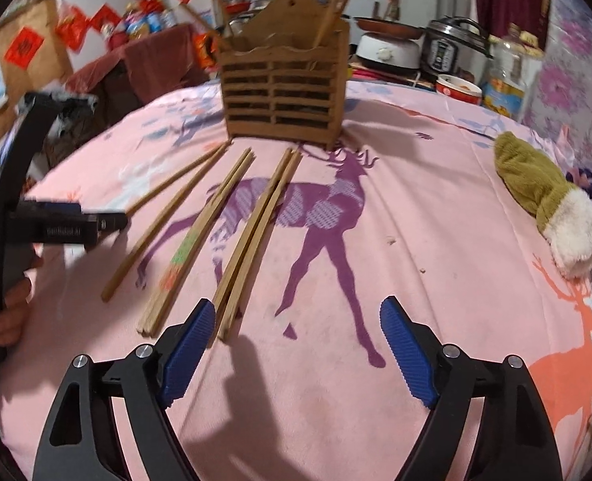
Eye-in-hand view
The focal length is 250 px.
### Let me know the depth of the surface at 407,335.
Around 8.0 centimeters

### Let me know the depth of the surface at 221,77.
Around 23.9 centimeters

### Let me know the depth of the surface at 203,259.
Around 16.4 centimeters

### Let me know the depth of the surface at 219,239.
Around 17.6 centimeters

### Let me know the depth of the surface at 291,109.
Around 24.8 centimeters

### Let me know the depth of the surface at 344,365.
Around 11.4 centimeters

